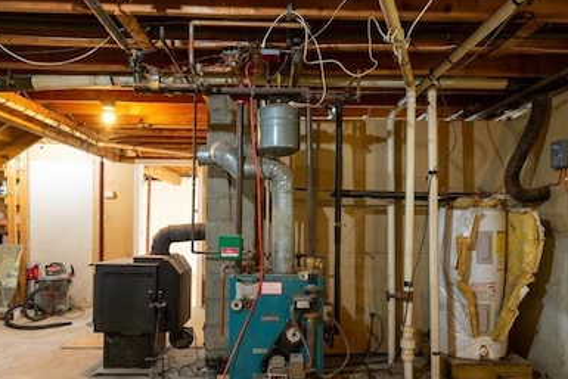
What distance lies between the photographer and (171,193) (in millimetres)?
8103

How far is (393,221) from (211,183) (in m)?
1.49

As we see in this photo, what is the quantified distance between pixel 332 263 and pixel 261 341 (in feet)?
3.86

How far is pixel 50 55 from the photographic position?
9.50ft

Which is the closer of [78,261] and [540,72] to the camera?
[540,72]

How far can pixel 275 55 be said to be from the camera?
255 cm

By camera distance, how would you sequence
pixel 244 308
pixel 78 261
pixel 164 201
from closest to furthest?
pixel 244 308
pixel 78 261
pixel 164 201

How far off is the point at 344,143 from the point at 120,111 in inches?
84.3

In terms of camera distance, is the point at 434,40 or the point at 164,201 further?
the point at 164,201

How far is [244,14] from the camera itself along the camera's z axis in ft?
7.19

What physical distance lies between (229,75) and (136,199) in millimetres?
3856

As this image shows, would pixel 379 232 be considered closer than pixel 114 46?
No

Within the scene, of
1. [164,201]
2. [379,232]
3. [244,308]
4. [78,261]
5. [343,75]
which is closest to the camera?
[244,308]

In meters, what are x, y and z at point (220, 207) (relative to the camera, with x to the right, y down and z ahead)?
(-0.50, 0.15, 3.16)

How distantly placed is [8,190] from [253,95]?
4351mm

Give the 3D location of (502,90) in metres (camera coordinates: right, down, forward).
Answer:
(1.71, -0.76, 3.24)

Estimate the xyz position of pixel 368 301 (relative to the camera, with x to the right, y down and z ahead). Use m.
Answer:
(0.73, 0.98, 3.43)

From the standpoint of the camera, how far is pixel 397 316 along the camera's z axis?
130 inches

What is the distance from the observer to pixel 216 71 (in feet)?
9.14

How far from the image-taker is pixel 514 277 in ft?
9.54

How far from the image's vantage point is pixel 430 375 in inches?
112

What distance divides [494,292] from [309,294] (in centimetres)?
148

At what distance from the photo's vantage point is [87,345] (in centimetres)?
365
